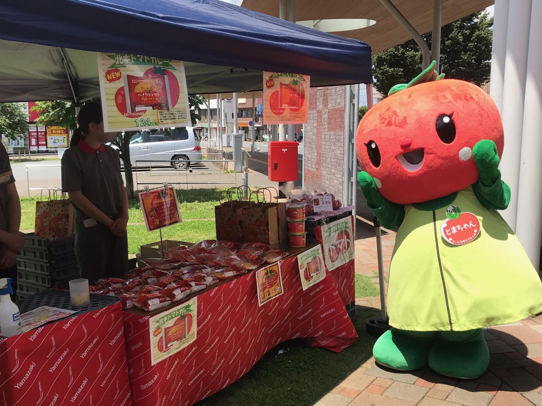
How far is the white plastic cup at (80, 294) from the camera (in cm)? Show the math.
Edge pixels: (79, 278), (79, 306)
True size ≈ 13.4 cm
Apparent size = 306 - 278 = 28 px
Focal length ≈ 500 px
Depth = focal length × true size / apparent size = 500 × 13.4 / 28 = 239.3 cm
